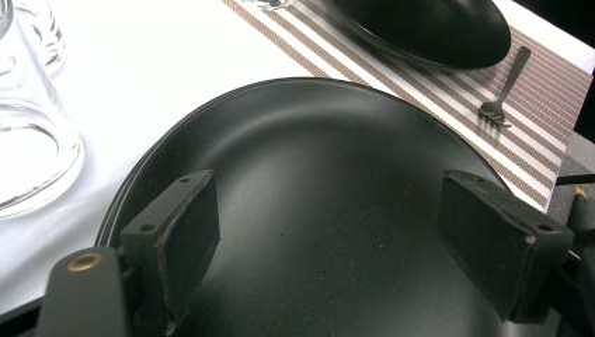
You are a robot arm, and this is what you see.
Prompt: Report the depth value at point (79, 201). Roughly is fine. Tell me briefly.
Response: The depth of point (79, 201) is 6 inches.

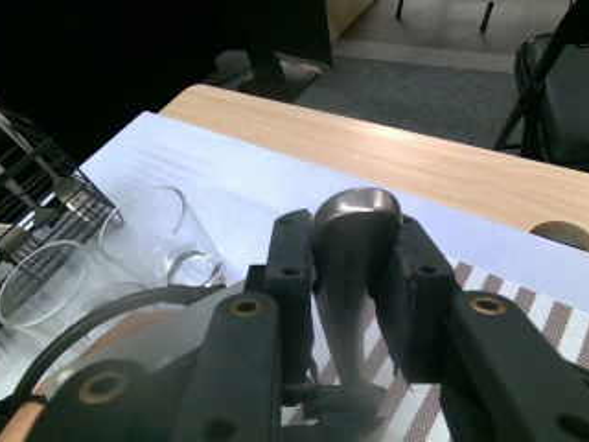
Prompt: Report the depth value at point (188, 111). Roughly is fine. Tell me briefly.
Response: The depth of point (188, 111) is 23 inches.

